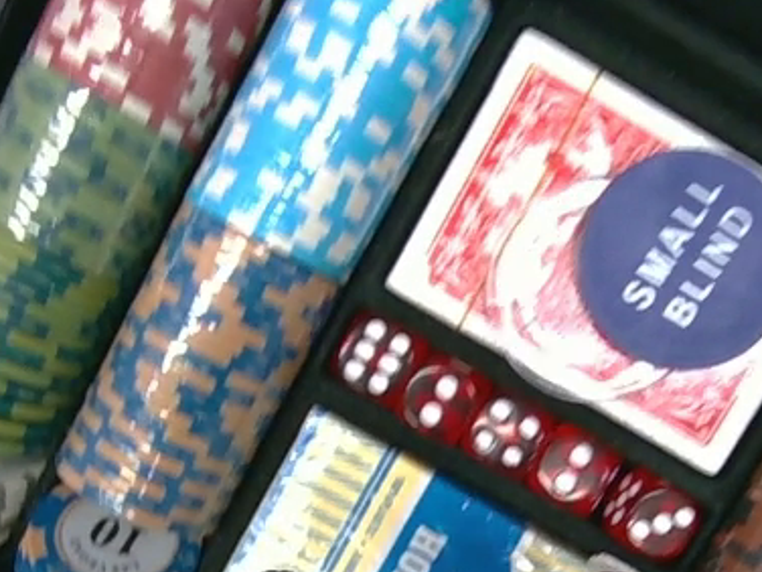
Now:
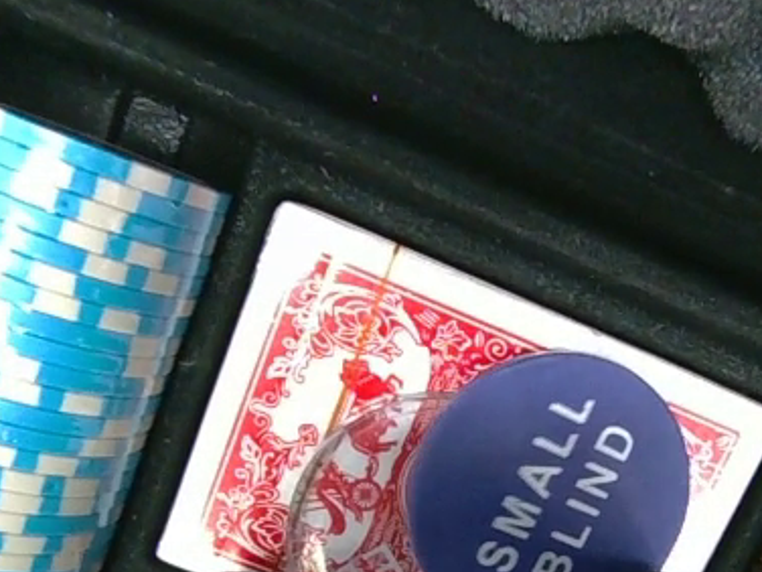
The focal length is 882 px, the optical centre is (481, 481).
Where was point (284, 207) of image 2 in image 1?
[526, 32]
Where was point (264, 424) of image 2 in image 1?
[483, 190]
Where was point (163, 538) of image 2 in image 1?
[393, 270]
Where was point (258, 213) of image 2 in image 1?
[506, 35]
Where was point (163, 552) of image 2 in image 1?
[391, 281]
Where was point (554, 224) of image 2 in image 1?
[720, 46]
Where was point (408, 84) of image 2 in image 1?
out of view
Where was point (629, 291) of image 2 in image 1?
out of view
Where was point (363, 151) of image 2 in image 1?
out of view
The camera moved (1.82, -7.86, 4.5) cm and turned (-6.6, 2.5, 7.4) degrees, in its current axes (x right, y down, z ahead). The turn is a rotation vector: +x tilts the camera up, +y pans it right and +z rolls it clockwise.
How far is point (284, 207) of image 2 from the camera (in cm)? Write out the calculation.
In image 1: (526, 32)
Lens distortion: small
With the camera's turn undone = (526, 32) rotated by (6.6, -2.5, -7.4) degrees = (420, -104)
Shift in y = -104 − 207 = -311 px
Pixels from centre = -104 − 481 = -585 px
Depth = (focal length × move down − pixels from centre × move ahead) / shift = (882 × (-7.86) − (-585) × 4.5) / (-311) = (-6932.52 − (-2632.5)) / (-311) = -4300.02 / (-311) = 13.8 cm
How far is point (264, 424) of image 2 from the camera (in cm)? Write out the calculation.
In image 1: (483, 190)
Lens distortion: small
With the camera's turn undone = (483, 190) rotated by (6.6, -2.5, -7.4) degrees = (398, 77)
Shift in y = 77 − 424 = -347 px
Pixels from centre = 77 − 481 = -404 px
Depth = (focal length × move down − pixels from centre × move ahead) / shift = (882 × (-7.86) − (-404) × 4.5) / (-347) = (-6932.52 − (-1818)) / (-347) = -5114.52 / (-347) = 14.7 cm
